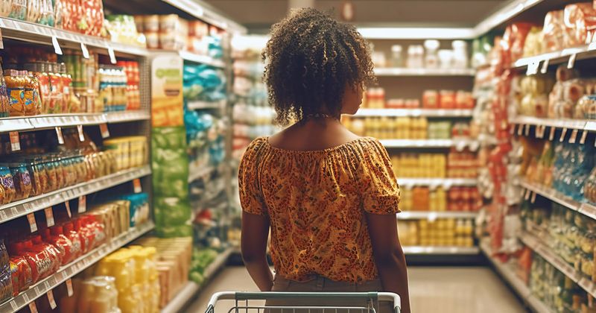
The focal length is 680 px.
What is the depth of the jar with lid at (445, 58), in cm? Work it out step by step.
Opposite edges: (445, 49), (445, 68)
True size ≈ 20.1 cm
Size in pixels = 68 - 49 = 19 px
Distance from the camera = focal length * true size / size in pixels = 680 * 20.1 / 19 = 719.4 cm
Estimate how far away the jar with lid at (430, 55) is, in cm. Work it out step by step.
Opposite edges: (431, 39), (431, 68)
True size ≈ 29.8 cm
Size in pixels = 68 - 39 = 29 px
Distance from the camera = focal length * true size / size in pixels = 680 * 29.8 / 29 = 698.8 cm
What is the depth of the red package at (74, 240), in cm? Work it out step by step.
Opposite edges: (68, 222), (78, 257)
True size ≈ 19.3 cm
Size in pixels = sqrt((78 - 68)^2 + (257 - 222)^2) = 36 px
Distance from the camera = focal length * true size / size in pixels = 680 * 19.3 / 36 = 364.6 cm
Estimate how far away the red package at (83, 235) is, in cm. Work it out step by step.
Opposite edges: (80, 216), (89, 251)
True size ≈ 19.3 cm
Size in pixels = sqrt((89 - 80)^2 + (251 - 216)^2) = 36 px
Distance from the camera = focal length * true size / size in pixels = 680 * 19.3 / 36 = 364.6 cm
